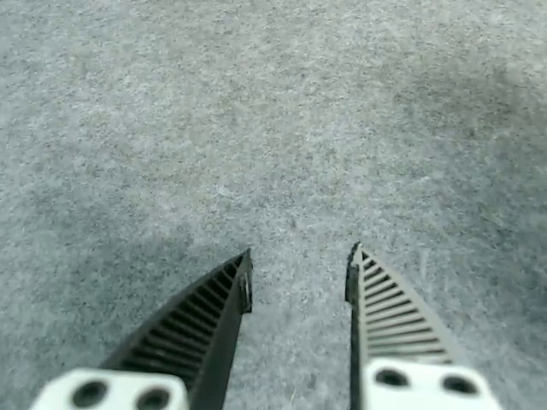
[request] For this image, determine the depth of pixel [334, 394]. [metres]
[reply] 0.160 metres.
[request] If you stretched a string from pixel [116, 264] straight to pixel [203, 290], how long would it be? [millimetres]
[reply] 106 millimetres.
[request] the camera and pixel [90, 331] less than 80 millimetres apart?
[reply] No.
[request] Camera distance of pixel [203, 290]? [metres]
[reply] 0.112 metres.
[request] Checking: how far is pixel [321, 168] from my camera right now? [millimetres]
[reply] 220 millimetres.
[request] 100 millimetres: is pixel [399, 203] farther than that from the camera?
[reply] Yes.
